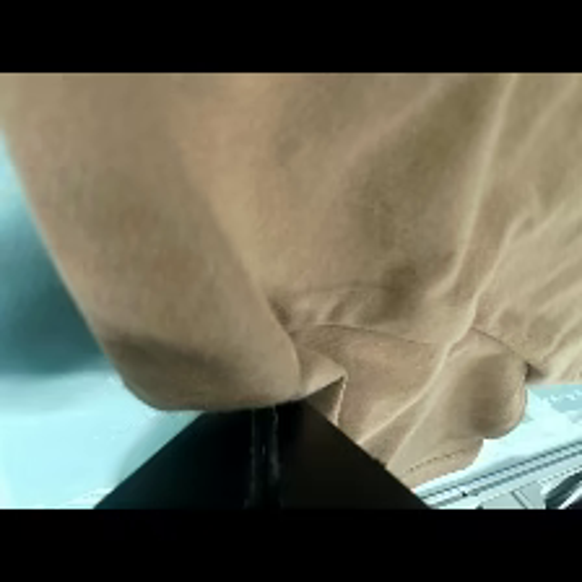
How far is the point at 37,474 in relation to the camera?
0.150 metres

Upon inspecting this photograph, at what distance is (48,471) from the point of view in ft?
0.495

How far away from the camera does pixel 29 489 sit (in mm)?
153

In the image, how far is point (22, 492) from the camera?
0.500ft

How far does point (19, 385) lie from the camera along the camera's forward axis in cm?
12.3
